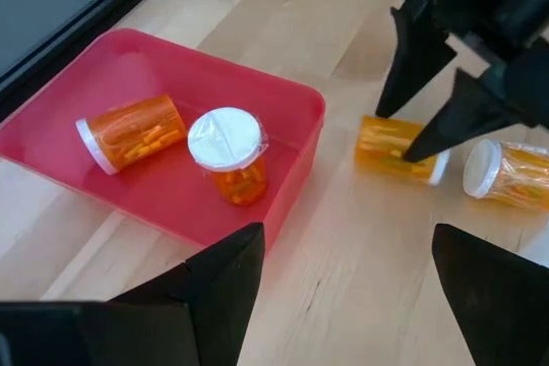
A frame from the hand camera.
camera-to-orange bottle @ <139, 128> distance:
24.6 centimetres
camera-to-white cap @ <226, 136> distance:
20.4 centimetres
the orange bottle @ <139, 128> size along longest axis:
6.6 centimetres
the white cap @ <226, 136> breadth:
4.5 centimetres
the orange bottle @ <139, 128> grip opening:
3.9 centimetres
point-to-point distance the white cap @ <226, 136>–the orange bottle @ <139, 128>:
8.9 centimetres
